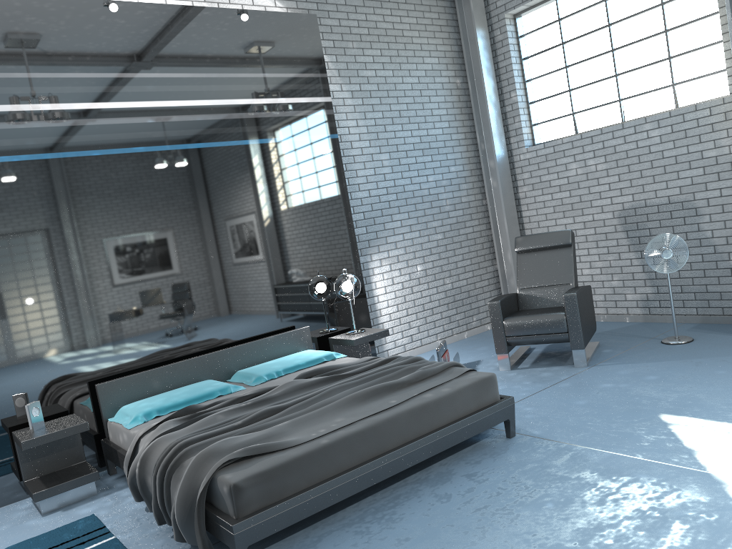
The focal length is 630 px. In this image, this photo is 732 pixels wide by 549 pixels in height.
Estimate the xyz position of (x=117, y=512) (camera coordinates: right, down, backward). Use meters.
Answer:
(-1.52, 1.45, -3.87)

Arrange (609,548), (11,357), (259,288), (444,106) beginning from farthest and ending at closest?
1. (444,106)
2. (259,288)
3. (11,357)
4. (609,548)

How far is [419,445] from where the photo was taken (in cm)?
344

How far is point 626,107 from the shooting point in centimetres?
637

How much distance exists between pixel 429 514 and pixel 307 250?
316 centimetres

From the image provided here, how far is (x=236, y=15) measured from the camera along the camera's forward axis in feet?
18.1

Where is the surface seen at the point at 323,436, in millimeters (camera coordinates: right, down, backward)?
(-220, 837, -3279)

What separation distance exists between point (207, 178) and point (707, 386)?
13.3 ft

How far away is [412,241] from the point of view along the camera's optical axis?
6789mm

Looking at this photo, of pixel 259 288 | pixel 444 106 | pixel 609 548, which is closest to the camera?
pixel 609 548

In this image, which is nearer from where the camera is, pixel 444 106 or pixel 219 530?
pixel 219 530

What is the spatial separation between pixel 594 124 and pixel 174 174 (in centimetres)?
432

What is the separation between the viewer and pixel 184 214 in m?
5.16

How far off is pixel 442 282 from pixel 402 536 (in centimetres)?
428

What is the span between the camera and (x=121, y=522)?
12.1 feet

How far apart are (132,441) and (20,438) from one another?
773mm

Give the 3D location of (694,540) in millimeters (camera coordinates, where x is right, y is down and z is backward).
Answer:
(1305, 1058, -2518)

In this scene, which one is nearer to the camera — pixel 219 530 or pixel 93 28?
pixel 219 530

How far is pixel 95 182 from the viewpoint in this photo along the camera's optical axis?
4.76 m

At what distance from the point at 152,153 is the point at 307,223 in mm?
1492

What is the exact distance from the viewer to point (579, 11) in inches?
258

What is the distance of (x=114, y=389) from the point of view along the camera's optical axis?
15.2 feet
